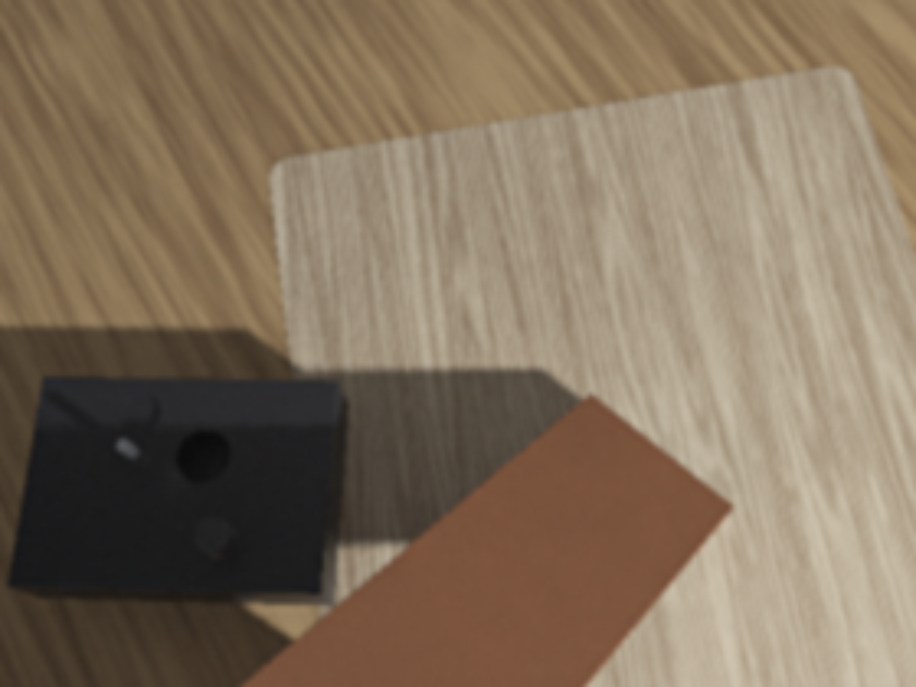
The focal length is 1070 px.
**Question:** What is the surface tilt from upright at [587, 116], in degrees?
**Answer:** 89°.

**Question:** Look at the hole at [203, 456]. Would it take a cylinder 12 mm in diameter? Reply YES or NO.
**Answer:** YES.

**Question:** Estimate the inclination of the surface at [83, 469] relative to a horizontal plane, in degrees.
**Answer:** 0°.

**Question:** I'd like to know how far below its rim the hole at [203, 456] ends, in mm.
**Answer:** 23 mm.

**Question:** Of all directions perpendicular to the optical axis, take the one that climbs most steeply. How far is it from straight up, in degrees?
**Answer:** 68°.

